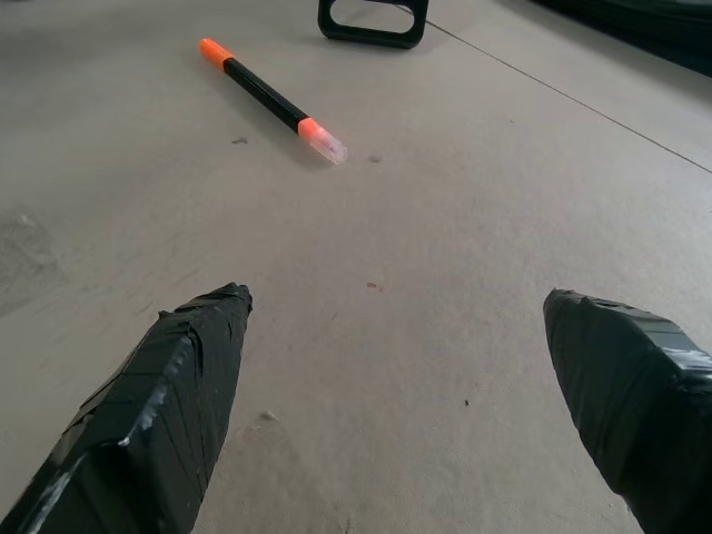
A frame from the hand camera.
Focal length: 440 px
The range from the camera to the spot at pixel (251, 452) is 5.5 inches.
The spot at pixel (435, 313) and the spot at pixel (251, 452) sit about 3.5 inches from each other.
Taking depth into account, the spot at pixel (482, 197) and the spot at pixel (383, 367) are 4.6 inches apart.
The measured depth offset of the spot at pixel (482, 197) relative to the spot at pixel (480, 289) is 1.5 inches.
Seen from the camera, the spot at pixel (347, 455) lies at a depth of 5.6 inches.
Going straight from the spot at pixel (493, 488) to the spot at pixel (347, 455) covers 1.9 inches.
